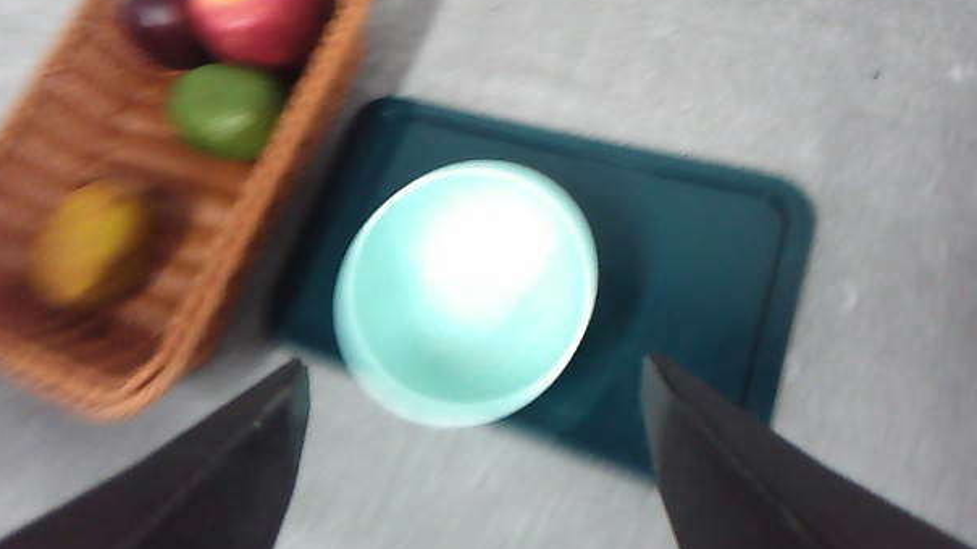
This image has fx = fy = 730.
(1) which way to nudge the arm for the red apple, left or right
Solution: Looks like left.
(2) how far sideways is the dark purple fruit from the tool tip
Solution: Maybe 7.4 inches left.
(3) Does the bowl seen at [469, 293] lie closer than 20 inches to the tips of the claw? Write 1 for yes and 0 for no.
Solution: 1
(4) What's the image-vertical offset of the dark purple fruit from the gripper's line in the wrist camera?
Solution: Go 0.8 inches up.
(5) How far away does the wicker basket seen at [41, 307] sit from the point where this was shot?
Solution: The depth is 17.2 inches.
(6) Should you shift left or right to be lined up with the dark tray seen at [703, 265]?
Solution: Right.
(7) Wrist camera view: which way, up or down, to aim the gripper at the red apple?
Solution: In the picture, up.
(8) Tell me the sideways offset of the wicker basket relative to the end effector.
Solution: 10.2 inches left.
